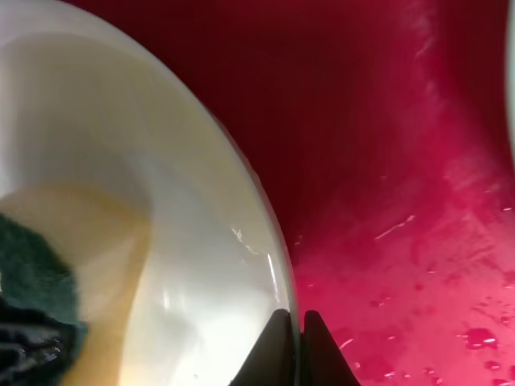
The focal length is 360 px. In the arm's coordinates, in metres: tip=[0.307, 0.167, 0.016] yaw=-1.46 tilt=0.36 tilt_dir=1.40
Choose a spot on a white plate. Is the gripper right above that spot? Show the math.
White plate: at (73, 110)
Where the gripper would land: (318, 285)
Offset right in the picture ≈ -0.086 m
Offset up in the picture ≈ 0.052 m
Picture right, in the arm's axes = (cos(yaw), sin(yaw)) = (cos(-1.46), sin(-1.46)) = (0.111, -0.994)
Picture up, in the arm's axes = (-sin(yaw), cos(yaw)) = (0.994, 0.111)
Move = offset right · picture right + offset up · picture up = -0.086 · (0.111, -0.994) + 0.052 · (0.994, 0.111) = (0.042, 0.091) m
Goal = tip + move = (0.307, 0.167) + (0.042, 0.091) = (0.349, 0.258) m
Length of the move = √(0.042² + 0.091²) = 0.100 m
Lined up (within 0.02 m)? 0.100 ≥ 0.02, so no
